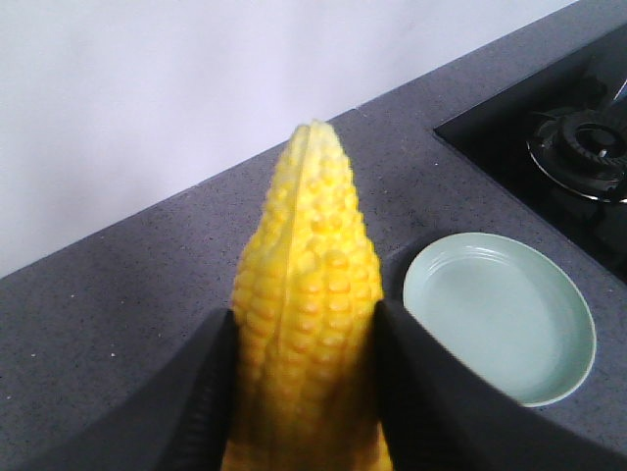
Range to point (264, 100)? Answer in a sentence.
The distance between the lens and point (264, 100) is 581 mm.
camera to the green plate near (500, 313) distance pls
Answer in a sentence.
The green plate near (500, 313) has a depth from the camera of 525 mm.
Checking: how far is the black gas hob near (578, 146) from my camera right now? Answer in a sentence.
The estimated depth of the black gas hob near (578, 146) from the camera is 649 mm.
Would point (549, 29) be farther from the viewpoint than point (339, 334)? Return a boolean.
True
depth of point (47, 348)
Answer in a sentence.
The distance from the camera to point (47, 348) is 478 mm.
Camera distance of point (340, 65)? Answer in a sentence.
Measured from the camera, point (340, 65) is 629 mm away.
Please tell me the depth of point (436, 424) as seen from the camera. Answer in a sentence.
The camera is separated from point (436, 424) by 73 mm.
Estimate the camera's range to point (425, 162). Answer in a sentence.
Seen from the camera, point (425, 162) lies at a depth of 662 mm.
